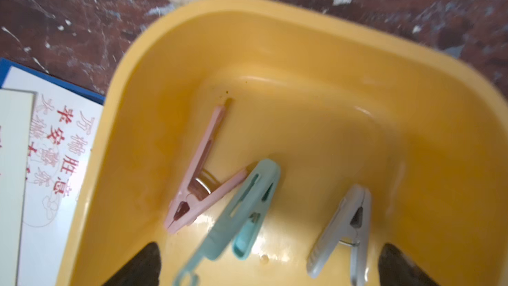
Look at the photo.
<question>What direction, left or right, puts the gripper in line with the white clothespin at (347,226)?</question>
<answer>right</answer>
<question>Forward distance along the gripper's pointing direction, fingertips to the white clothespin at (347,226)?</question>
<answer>3.7 centimetres</answer>
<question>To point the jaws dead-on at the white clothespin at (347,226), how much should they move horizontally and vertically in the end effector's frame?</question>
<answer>4.8 centimetres to the right and 2.8 centimetres down</answer>
